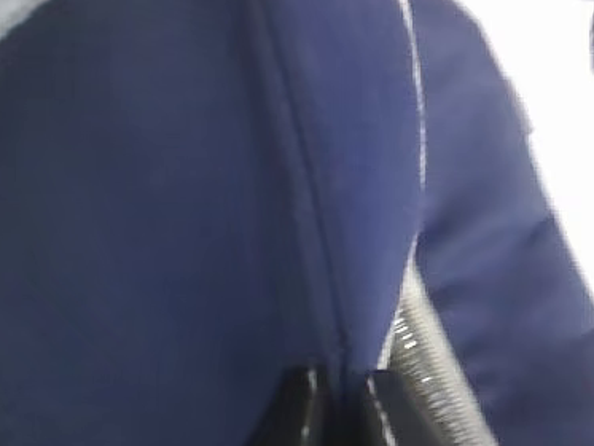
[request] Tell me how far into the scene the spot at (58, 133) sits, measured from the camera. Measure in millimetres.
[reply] approx. 123 millimetres
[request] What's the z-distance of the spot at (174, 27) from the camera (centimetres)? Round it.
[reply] approx. 12 centimetres
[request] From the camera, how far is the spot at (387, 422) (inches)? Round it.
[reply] approx. 4 inches
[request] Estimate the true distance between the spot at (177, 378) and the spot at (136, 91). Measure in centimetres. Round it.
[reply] approx. 5 centimetres
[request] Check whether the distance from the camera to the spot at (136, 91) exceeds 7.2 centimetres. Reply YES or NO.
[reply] YES
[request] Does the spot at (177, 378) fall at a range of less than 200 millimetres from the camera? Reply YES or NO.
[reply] YES
